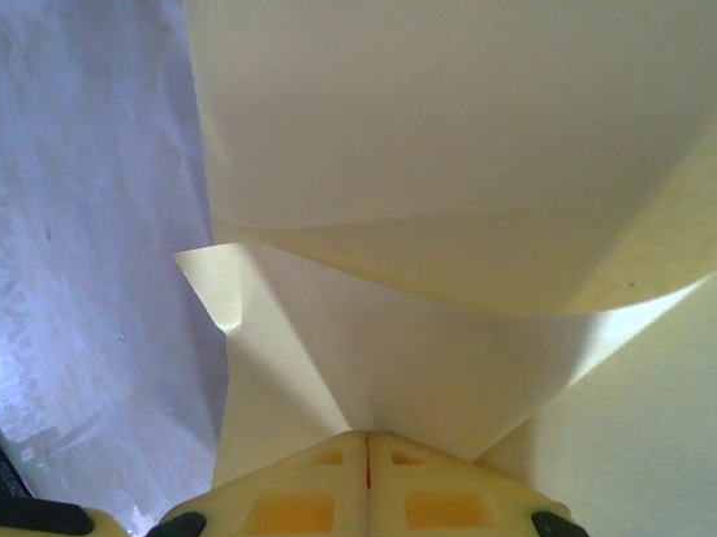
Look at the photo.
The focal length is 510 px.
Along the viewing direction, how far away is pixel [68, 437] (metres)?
0.235 metres

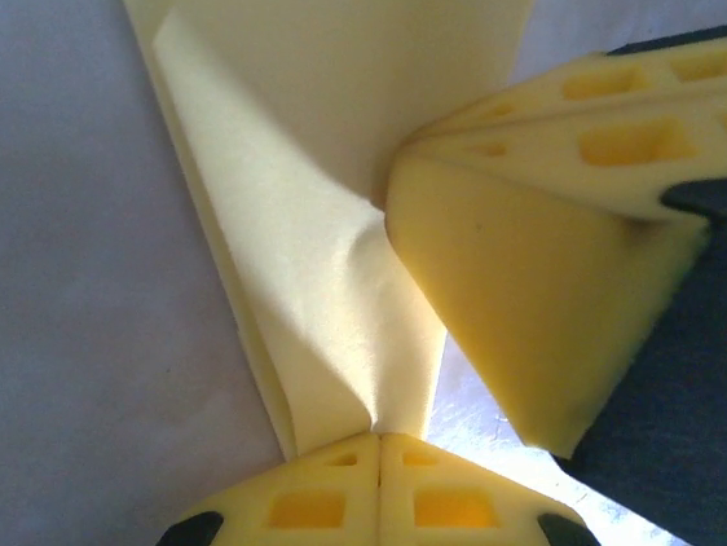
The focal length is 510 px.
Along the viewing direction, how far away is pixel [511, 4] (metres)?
0.077 metres

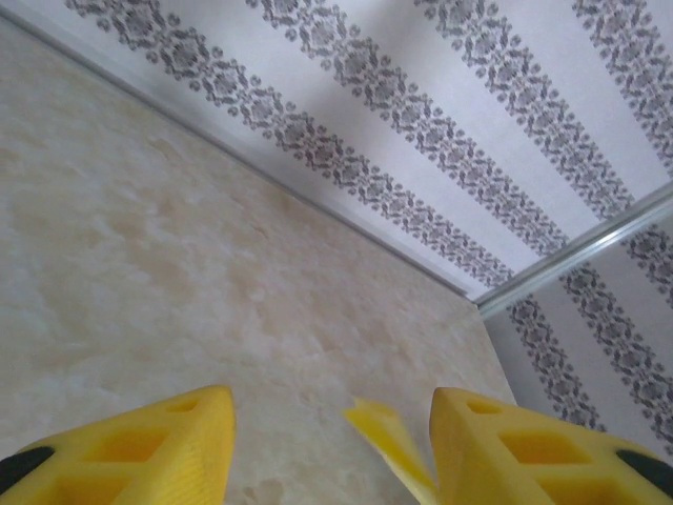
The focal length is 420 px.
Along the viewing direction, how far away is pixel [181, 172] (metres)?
0.501 metres

